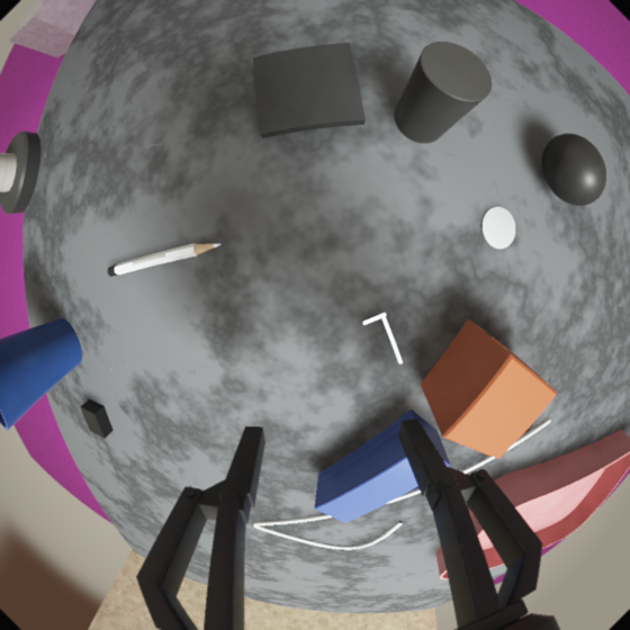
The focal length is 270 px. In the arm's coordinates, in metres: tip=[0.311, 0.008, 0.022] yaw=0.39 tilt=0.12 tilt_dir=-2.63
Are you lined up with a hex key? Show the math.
Hex key: at (388, 332)
Where the gripper would land: (336, 385)
Error right in the image ≈ 0.028 m
Error up in the image ≈ 0.037 m
Image right, in the arm's axes = (cos(yaw), sin(yaw)) = (cos(0.39), sin(0.39)) = (0.925, 0.380)
Image up, in the arm's axes = (-sin(yaw), cos(yaw)) = (-0.380, 0.925)
Move = error right × image right + error up × image up = 0.028 × (0.925, 0.380) + 0.037 × (-0.380, 0.925) = (0.012, 0.045) m
Target = tip + move = (0.311, 0.008) + (0.012, 0.045) = (0.323, 0.053) m
Length of the move = √(0.012² + 0.045²) = 0.047 m
Lined up (within 0.02 m)? 0.047 ≥ 0.02, so no
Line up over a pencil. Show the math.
Pencil: at (160, 258)
Where the gripper would land: (336, 385)
Error right in the image ≈ -0.105 m
Error up in the image ≈ 0.082 m
Image right, in the arm's axes = (cos(yaw), sin(yaw)) = (cos(0.39), sin(0.39)) = (0.925, 0.380)
Image up, in the arm's axes = (-sin(yaw), cos(yaw)) = (-0.380, 0.925)
Move = error right × image right + error up × image up = -0.105 × (0.925, 0.380) + 0.082 × (-0.380, 0.925) = (-0.128, 0.036) m
Target = tip + move = (0.311, 0.008) + (-0.128, 0.036) = (0.183, 0.044) m
Length of the move = √((-0.128)² + 0.036²) = 0.133 m
Lined up before moving (within 0.02 m)? 0.133 ≥ 0.02, so no
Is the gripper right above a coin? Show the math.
Coin: at (497, 227)
Where the gripper would land: (336, 385)
Error right in the image ≈ 0.090 m
Error up in the image ≈ 0.099 m
Image right, in the arm's axes = (cos(yaw), sin(yaw)) = (cos(0.39), sin(0.39)) = (0.925, 0.380)
Image up, in the arm's axes = (-sin(yaw), cos(yaw)) = (-0.380, 0.925)
Move = error right × image right + error up × image up = 0.090 × (0.925, 0.380) + 0.099 × (-0.380, 0.925) = (0.046, 0.126) m
Target = tip + move = (0.311, 0.008) + (0.046, 0.126) = (0.357, 0.134) m
Length of the move = √(0.046² + 0.126²) = 0.134 m
Lined up (within 0.02 m)? 0.134 ≥ 0.02, so no
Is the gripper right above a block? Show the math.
Block: at (370, 474)
Where the gripper would land: (336, 385)
Error right in the image ≈ 0.024 m
Error up in the image ≈ -0.047 m
Image right, in the arm's axes = (cos(yaw), sin(yaw)) = (cos(0.39), sin(0.39)) = (0.925, 0.380)
Image up, in the arm's axes = (-sin(yaw), cos(yaw)) = (-0.380, 0.925)
Move = error right × image right + error up × image up = 0.024 × (0.925, 0.380) + (-0.047) × (-0.380, 0.925) = (0.040, -0.034) m
Target = tip + move = (0.311, 0.008) + (0.040, -0.034) = (0.351, -0.026) m
Length of the move = √(0.040² + (-0.034)²) = 0.052 m
Lined up (within 0.02 m)? 0.052 ≥ 0.02, so no
